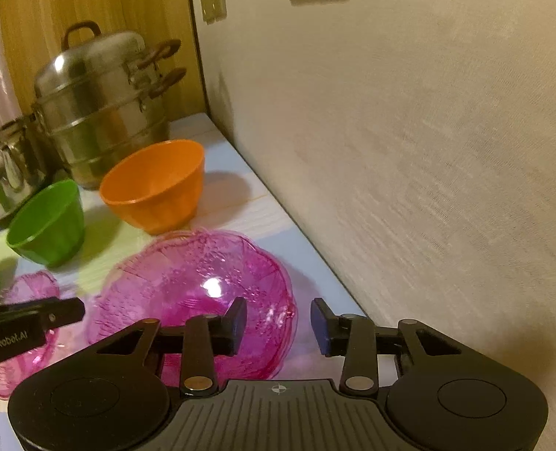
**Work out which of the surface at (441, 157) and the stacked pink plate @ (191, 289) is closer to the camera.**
the surface at (441, 157)

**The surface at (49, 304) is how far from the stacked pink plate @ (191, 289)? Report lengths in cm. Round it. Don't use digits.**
sixteen centimetres

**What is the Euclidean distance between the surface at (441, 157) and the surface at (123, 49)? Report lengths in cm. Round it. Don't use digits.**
fifty centimetres

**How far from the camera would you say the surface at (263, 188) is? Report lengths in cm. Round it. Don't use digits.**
forty centimetres

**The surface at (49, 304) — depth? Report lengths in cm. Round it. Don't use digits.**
twelve centimetres

